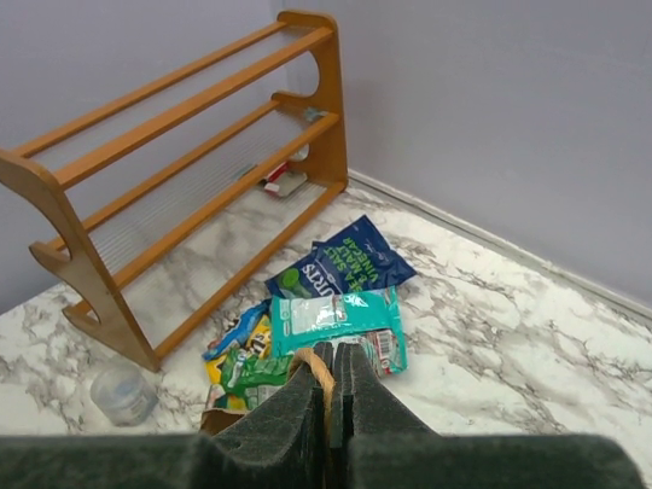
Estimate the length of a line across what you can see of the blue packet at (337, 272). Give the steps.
True size ≈ 16.3 cm
Edges: (292, 297), (389, 245)
Size in the image = √((389 - 292)² + (297 - 245)²) = 110 px
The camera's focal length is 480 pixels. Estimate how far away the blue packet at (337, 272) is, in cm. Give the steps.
Depth = focal length × true size / size in the image = 480 × 16.3 / 110 = 71.1 cm
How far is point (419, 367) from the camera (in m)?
0.618
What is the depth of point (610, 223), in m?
0.652
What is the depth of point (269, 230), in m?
0.838
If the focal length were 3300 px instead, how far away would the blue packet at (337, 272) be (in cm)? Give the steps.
Depth = focal length × true size / size in the image = 3300 × 16.3 / 110 = 489.0 cm
